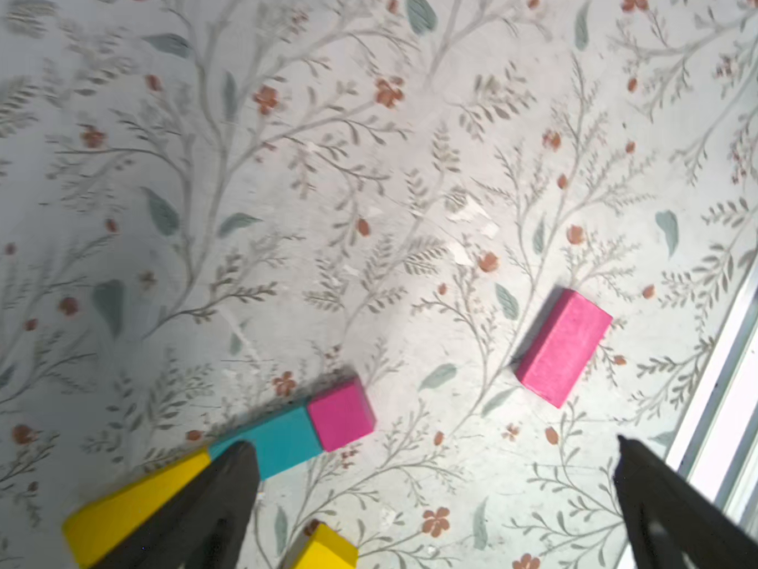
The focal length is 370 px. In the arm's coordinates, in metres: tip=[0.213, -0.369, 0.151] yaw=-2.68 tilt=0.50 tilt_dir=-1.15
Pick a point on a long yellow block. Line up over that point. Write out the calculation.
Long yellow block: at (131, 508)
Where the gripper would land: (428, 340)
Gap right in the image ~ -0.175 m
Gap up in the image ~ -0.088 m
Image right, in the arm's axes = (cos(yaw), sin(yaw)) = (cos(-2.68), sin(-2.68)) = (-0.895, -0.445)
Image up, in the arm's axes = (-sin(yaw), cos(yaw)) = (0.445, -0.895)
Move = gap right * image right + gap up * image up = -0.175 * (-0.895, -0.445) + (-0.088) * (0.445, -0.895) = (0.117, 0.157) m
Goal = tip + move = (0.213, -0.369) + (0.117, 0.157) = (0.330, -0.212) m
Distance to move = sqrt(0.117**2 + 0.157**2) = 0.196 m
Already lined up (within 0.02 m)? 0.196 >= 0.02, so no
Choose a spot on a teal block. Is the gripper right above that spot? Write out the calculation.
Teal block: at (286, 440)
Where the gripper would land: (428, 340)
Gap right in the image ~ -0.083 m
Gap up in the image ~ -0.050 m
Image right, in the arm's axes = (cos(yaw), sin(yaw)) = (cos(-2.68), sin(-2.68)) = (-0.895, -0.445)
Image up, in the arm's axes = (-sin(yaw), cos(yaw)) = (0.445, -0.895)
Move = gap right * image right + gap up * image up = -0.083 * (-0.895, -0.445) + (-0.050) * (0.445, -0.895) = (0.052, 0.082) m
Goal = tip + move = (0.213, -0.369) + (0.052, 0.082) = (0.265, -0.287) m
Distance to move = sqrt(0.052**2 + 0.082**2) = 0.097 m
Lined up (within 0.02 m)? 0.097 >= 0.02, so no
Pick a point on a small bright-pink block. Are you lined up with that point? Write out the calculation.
Small bright-pink block: at (342, 413)
Where the gripper would land: (428, 340)
Gap right in the image ~ -0.050 m
Gap up in the image ~ -0.036 m
Image right, in the arm's axes = (cos(yaw), sin(yaw)) = (cos(-2.68), sin(-2.68)) = (-0.895, -0.445)
Image up, in the arm's axes = (-sin(yaw), cos(yaw)) = (0.445, -0.895)
Move = gap right * image right + gap up * image up = -0.050 * (-0.895, -0.445) + (-0.036) * (0.445, -0.895) = (0.029, 0.054) m
Goal = tip + move = (0.213, -0.369) + (0.029, 0.054) = (0.242, -0.315) m
Distance to move = sqrt(0.029**2 + 0.054**2) = 0.061 m
Lined up (within 0.02 m)? 0.061 >= 0.02, so no
